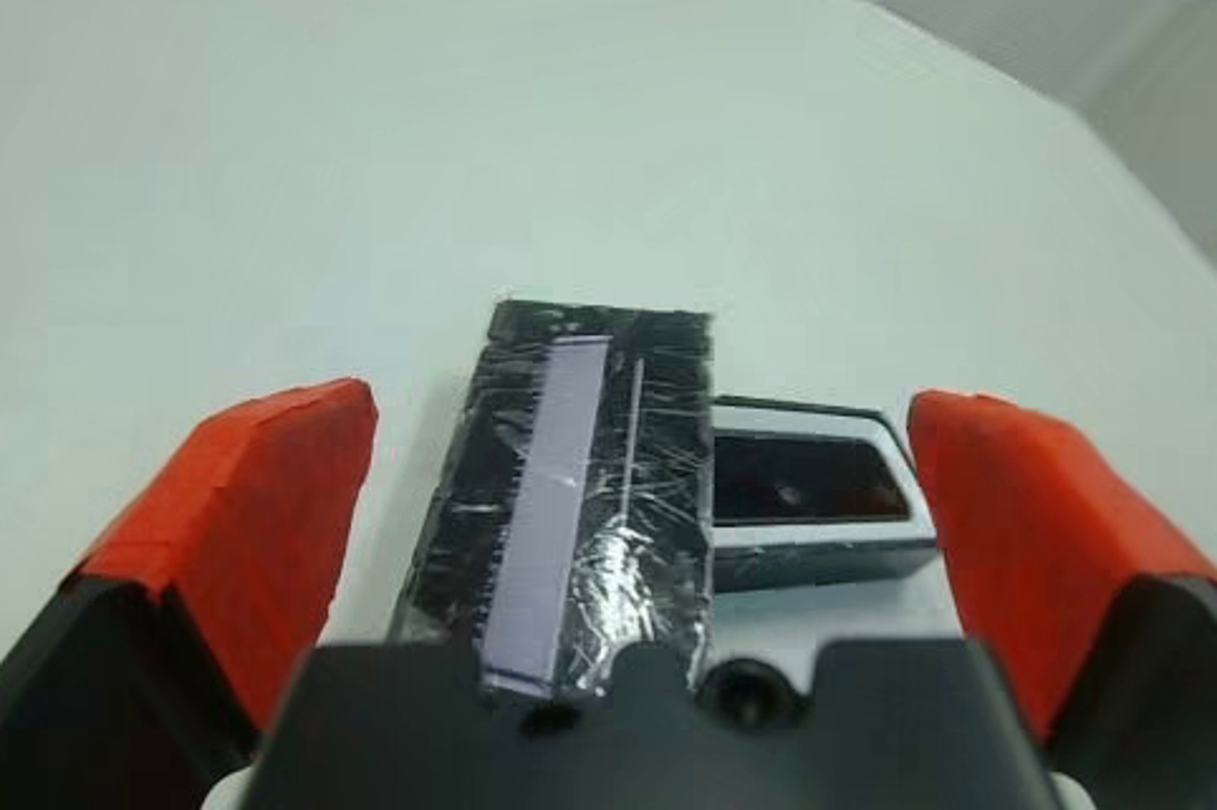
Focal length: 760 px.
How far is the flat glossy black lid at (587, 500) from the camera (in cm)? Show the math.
Real size ≈ 5.4 cm
Endpoints: (437, 490), (707, 509)
Size in pixels = √((707 - 437)² + (509 - 490)²) = 271 px
Depth = focal length · real size / size in pixels = 760 · 5.4 / 271 = 15.1 cm
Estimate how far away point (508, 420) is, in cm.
16.5
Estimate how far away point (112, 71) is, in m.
0.208
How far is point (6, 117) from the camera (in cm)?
18.3
